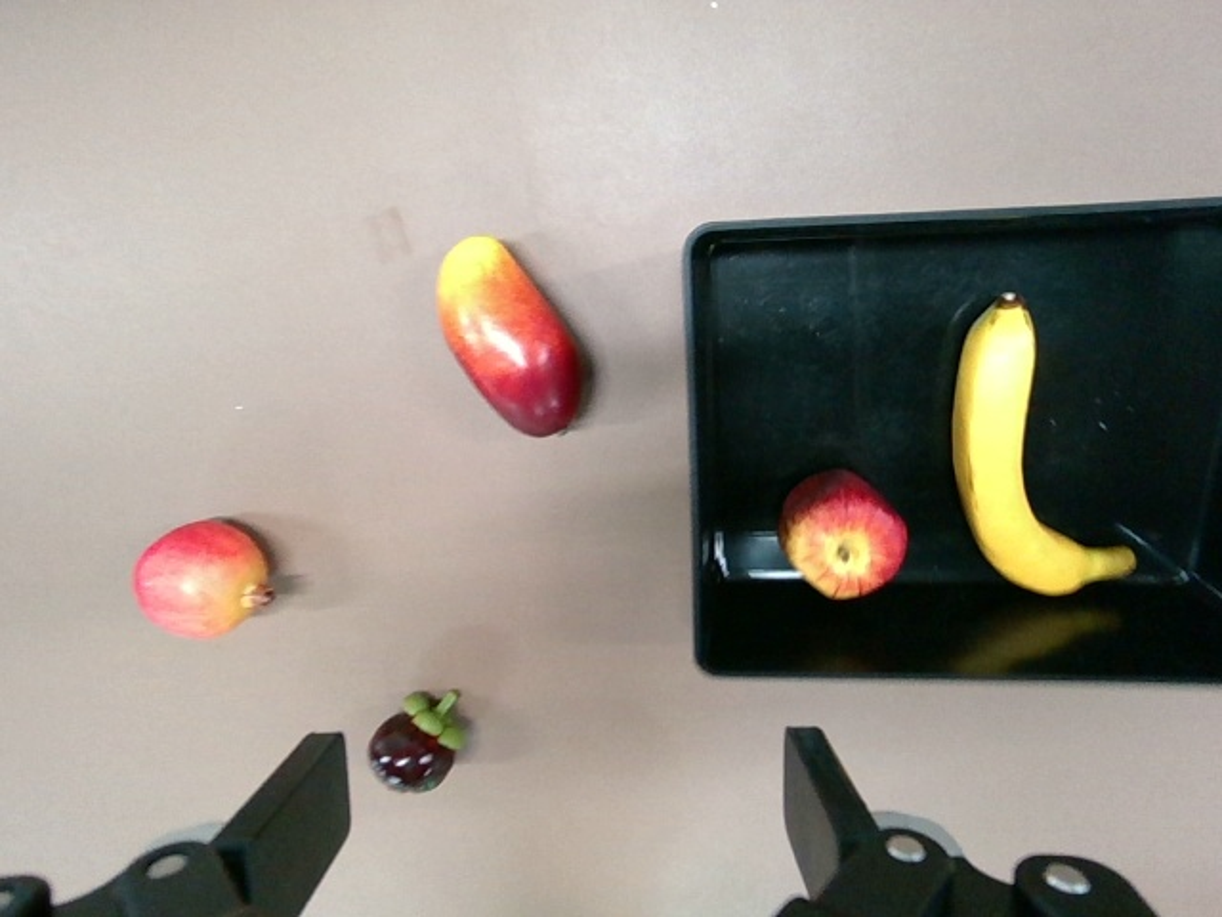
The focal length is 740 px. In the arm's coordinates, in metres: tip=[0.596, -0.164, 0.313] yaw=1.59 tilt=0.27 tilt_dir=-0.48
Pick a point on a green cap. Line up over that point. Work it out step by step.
Green cap: at (430, 721)
Where the gripper would land: (667, 401)
Error right in the picture ≈ -0.167 m
Error up in the picture ≈ -0.230 m
Picture right, in the arm's axes = (cos(yaw), sin(yaw)) = (cos(1.59), sin(1.59)) = (-0.019, 1.000)
Picture up, in the arm's axes = (-sin(yaw), cos(yaw)) = (-1.000, -0.019)
Move = error right × picture right + error up × picture up = -0.167 × (-0.019, 1.000) + (-0.230) × (-1.000, -0.019) = (0.233, -0.163) m
New position = tip + move = (0.596, -0.164) + (0.233, -0.163) = (0.829, -0.327) m
Length of the move = √(0.233² + (-0.163)²) = 0.284 m
Already lined up (within 0.02 m)? 0.284 ≥ 0.02, so no
